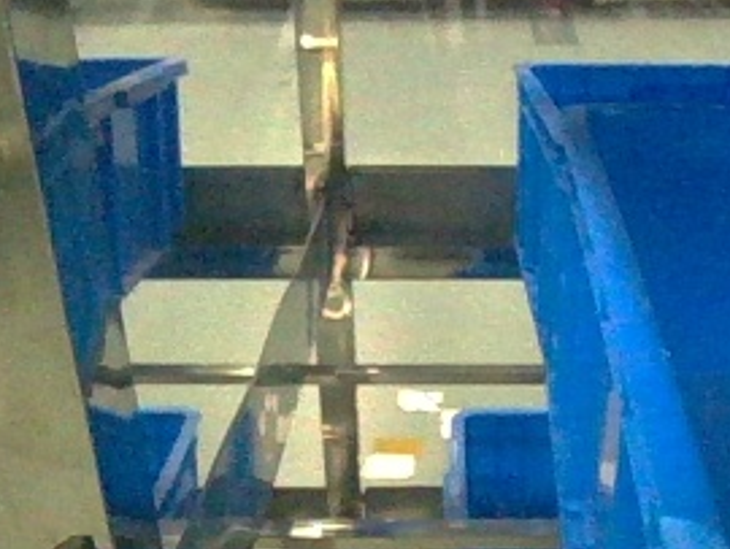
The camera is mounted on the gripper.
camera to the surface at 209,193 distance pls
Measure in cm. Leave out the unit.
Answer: 105.1
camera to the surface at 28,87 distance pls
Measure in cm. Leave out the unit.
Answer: 23.6
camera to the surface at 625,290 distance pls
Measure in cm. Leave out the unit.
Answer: 34.8
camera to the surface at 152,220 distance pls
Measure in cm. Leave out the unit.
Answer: 94.8
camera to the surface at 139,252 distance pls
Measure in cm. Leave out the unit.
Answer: 91.8
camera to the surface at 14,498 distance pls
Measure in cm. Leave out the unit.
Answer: 28.7
